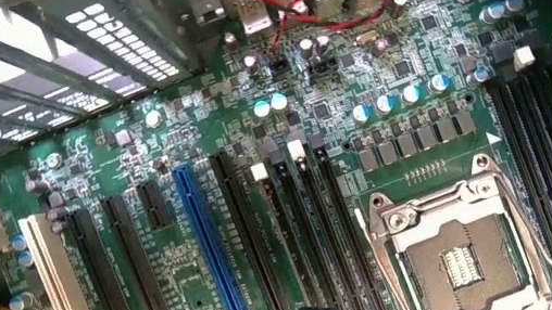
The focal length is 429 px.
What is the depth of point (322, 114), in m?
0.220
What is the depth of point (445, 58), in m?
0.217
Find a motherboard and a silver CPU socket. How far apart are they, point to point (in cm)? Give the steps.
Motherboard: pixel (211, 131), depth ≈ 22.4 cm
Silver CPU socket: pixel (464, 261), depth ≈ 21.9 cm
Offset across the image ≈ 14.7 cm
Depth offset = 22.4 - 21.9 = 0.5 cm
Distance = √(offset across the image² + depth offset²) = √(14.7² + 0.5²) = 14.7 cm
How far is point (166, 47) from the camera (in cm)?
17.8
